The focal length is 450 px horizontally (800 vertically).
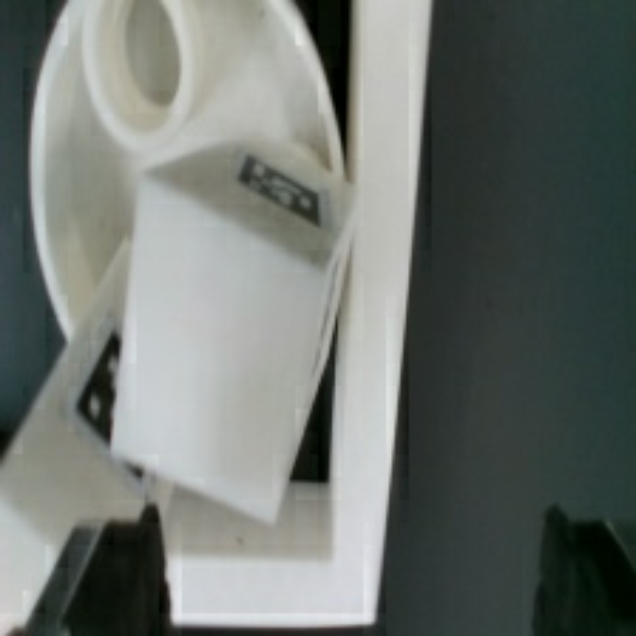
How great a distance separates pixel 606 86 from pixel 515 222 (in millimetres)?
43

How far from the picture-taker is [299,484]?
20.4cm

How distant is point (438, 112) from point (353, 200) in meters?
0.057

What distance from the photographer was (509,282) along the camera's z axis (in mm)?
189

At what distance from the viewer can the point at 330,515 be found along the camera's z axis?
0.195 m

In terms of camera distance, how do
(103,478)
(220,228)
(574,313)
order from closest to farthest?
(220,228), (103,478), (574,313)

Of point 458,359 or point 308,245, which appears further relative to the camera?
point 458,359

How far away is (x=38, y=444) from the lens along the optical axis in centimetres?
10.8

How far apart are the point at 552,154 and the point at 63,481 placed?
17.8 centimetres

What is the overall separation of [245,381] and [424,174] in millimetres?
111

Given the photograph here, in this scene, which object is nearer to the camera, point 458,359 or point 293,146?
point 293,146

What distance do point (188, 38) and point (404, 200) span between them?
73 mm

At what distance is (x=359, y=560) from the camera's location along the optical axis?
7.14 inches

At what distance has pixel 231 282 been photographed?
84 mm

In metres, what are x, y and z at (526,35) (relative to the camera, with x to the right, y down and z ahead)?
(0.076, -0.058, 0.167)

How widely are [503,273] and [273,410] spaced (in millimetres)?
132

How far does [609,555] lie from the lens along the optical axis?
7.2 centimetres

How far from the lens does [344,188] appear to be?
5.42 inches

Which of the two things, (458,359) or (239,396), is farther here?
(458,359)

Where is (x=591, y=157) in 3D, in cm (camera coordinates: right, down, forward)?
(10.7, -3.5, 17.9)

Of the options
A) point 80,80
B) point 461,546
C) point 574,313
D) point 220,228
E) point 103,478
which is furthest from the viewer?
point 461,546

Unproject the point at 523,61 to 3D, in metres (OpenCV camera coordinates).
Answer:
(0.075, -0.053, 0.169)

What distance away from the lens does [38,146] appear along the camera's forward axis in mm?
137
